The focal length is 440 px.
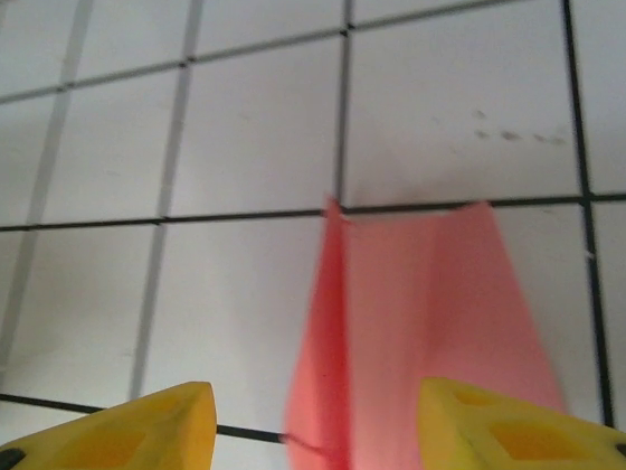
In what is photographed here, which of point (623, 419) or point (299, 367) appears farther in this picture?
point (299, 367)

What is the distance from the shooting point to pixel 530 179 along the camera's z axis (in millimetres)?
181

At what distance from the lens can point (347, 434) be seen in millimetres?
176

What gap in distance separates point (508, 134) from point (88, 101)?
0.832 ft

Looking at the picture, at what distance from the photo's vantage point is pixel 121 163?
0.260 meters

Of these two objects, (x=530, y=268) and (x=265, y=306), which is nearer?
(x=530, y=268)

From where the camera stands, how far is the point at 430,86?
207mm

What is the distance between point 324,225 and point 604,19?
14.7 cm

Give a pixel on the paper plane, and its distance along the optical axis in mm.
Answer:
(427, 337), 177 mm

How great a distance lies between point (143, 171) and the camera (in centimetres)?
25.2

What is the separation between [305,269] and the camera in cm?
20.2

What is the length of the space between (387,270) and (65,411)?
7.17 inches

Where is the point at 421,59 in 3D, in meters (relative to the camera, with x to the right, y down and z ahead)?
(0.052, -0.083, 0.212)

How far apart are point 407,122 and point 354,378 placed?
11.7 cm

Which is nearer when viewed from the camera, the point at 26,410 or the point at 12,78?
the point at 26,410

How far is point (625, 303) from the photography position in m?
0.158

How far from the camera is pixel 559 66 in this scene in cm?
18.9

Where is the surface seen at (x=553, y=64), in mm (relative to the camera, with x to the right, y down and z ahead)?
(103, -73, 190)
